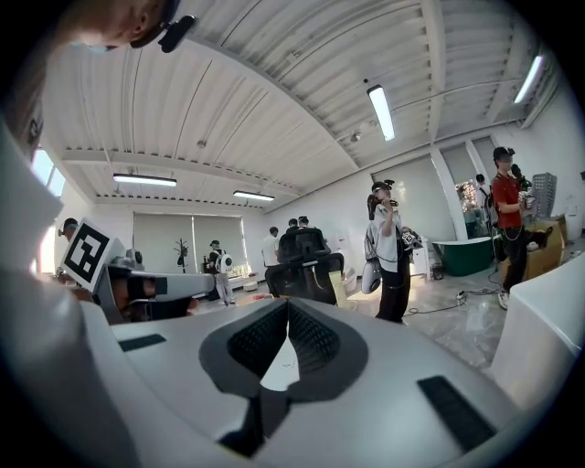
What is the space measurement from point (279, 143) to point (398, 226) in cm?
219.2

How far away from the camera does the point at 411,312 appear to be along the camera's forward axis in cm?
130.2

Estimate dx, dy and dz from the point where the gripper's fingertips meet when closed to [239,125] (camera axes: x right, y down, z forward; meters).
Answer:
(-0.731, -1.548, 1.493)

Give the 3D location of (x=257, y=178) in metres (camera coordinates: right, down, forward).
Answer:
(-0.830, -1.256, 3.105)

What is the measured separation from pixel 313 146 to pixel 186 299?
2836 millimetres

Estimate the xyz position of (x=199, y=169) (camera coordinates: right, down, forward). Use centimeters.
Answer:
(-170.7, -114.6, 214.5)

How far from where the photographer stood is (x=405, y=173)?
8.336 ft

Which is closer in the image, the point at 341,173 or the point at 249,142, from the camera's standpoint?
the point at 249,142

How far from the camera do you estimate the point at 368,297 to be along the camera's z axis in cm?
209.8

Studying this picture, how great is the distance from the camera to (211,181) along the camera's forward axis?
285.0cm

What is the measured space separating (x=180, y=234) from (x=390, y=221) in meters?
4.706

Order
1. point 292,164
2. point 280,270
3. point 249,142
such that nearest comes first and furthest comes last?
point 280,270, point 249,142, point 292,164

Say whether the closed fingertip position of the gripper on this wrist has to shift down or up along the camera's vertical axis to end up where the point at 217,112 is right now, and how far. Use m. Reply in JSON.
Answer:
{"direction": "up", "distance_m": 1.553}

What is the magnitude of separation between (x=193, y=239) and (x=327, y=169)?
4231 millimetres

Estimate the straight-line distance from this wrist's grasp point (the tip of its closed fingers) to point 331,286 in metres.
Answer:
0.864

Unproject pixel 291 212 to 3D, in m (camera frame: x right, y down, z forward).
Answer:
(-0.042, -0.648, 4.640)

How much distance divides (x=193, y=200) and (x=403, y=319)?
17.110 feet

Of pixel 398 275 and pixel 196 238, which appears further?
pixel 196 238

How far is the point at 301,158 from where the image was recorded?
269.5cm

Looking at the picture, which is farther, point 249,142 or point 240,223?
point 240,223

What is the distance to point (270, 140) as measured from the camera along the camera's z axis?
2050mm

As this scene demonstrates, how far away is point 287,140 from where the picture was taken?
211.5 centimetres

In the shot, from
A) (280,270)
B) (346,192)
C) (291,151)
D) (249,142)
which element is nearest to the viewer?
(280,270)

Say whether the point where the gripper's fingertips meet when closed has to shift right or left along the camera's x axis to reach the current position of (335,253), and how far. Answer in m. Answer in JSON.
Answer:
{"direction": "right", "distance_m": 0.287}

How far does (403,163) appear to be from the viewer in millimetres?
2533

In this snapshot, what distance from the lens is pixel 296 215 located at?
4483mm

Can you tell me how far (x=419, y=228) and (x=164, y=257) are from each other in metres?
6.341
